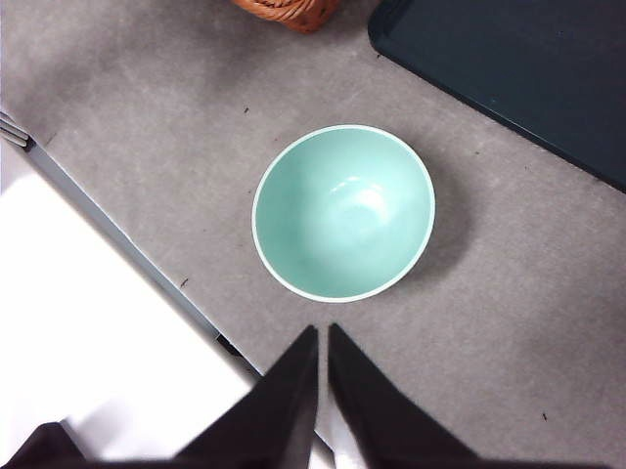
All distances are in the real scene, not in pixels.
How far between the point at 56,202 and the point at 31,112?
114 millimetres

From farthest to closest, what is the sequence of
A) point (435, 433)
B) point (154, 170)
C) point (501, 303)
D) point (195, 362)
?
1. point (154, 170)
2. point (195, 362)
3. point (501, 303)
4. point (435, 433)

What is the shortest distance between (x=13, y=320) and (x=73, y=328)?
0.068 metres

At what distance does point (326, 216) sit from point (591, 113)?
7.84 inches

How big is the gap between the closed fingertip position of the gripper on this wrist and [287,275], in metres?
0.182

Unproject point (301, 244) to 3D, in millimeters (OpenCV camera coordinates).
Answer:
(-14, 9, 333)

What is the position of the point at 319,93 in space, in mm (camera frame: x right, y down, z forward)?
(-1, -119, 375)

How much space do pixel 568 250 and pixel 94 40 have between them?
1.587 ft

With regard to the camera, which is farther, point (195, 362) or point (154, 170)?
point (154, 170)

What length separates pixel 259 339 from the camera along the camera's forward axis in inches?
13.06

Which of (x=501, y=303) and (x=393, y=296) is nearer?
(x=501, y=303)

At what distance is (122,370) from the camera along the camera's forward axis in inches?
13.94

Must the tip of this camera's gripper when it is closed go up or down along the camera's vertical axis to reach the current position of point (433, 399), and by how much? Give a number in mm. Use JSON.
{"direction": "down", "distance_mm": 79}

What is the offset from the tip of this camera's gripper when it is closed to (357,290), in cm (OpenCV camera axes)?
(2.3, 0.9, 17.0)

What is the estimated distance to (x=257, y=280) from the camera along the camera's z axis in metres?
0.346

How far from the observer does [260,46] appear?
0.403 meters

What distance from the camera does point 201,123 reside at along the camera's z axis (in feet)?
1.307

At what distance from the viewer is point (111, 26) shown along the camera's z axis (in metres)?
0.461

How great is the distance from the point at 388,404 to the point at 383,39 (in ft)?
1.134

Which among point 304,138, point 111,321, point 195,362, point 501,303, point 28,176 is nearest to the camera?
point 501,303

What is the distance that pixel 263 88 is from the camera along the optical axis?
0.390 meters

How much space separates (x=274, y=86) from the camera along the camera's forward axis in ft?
1.273

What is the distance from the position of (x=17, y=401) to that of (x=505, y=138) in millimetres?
447

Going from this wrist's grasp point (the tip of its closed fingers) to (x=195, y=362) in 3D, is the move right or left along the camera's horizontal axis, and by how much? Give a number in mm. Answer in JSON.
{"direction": "left", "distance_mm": 98}

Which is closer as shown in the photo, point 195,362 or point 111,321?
point 195,362

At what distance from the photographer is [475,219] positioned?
0.314 meters

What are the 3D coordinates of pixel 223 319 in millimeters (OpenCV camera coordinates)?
(-75, 68, 343)
